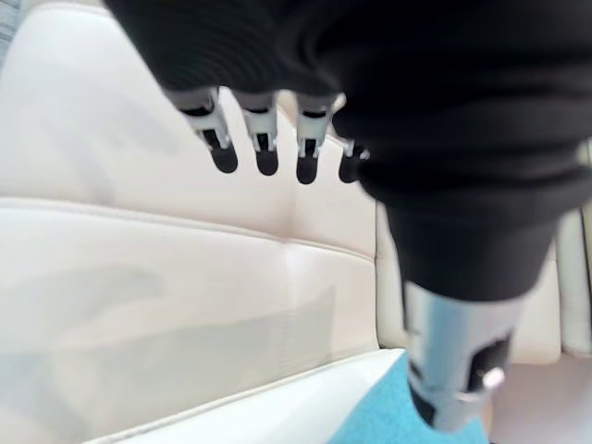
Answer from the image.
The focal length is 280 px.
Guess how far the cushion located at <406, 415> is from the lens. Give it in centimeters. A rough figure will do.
28 cm
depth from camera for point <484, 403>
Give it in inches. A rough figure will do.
3 in
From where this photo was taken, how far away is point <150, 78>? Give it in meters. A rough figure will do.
0.27 m
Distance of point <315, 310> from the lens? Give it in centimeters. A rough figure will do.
45 cm
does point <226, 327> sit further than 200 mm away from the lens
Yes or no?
Yes
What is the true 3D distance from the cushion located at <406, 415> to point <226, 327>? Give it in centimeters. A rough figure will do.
21 cm
